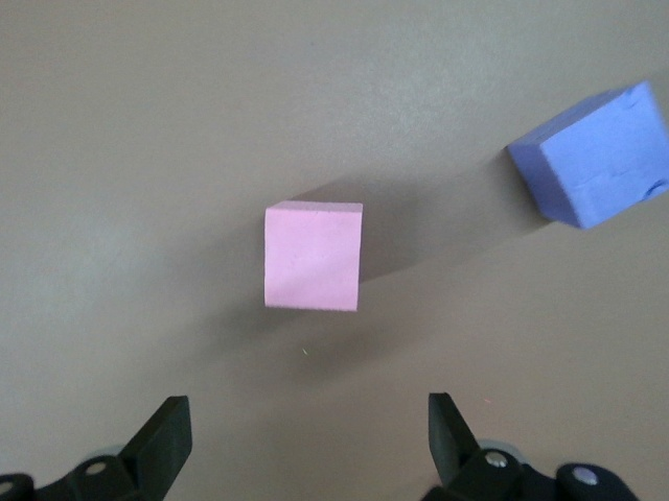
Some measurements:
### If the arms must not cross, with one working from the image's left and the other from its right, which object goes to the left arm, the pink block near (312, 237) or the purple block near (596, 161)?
the pink block

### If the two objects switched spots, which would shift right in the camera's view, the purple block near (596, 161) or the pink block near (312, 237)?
the pink block

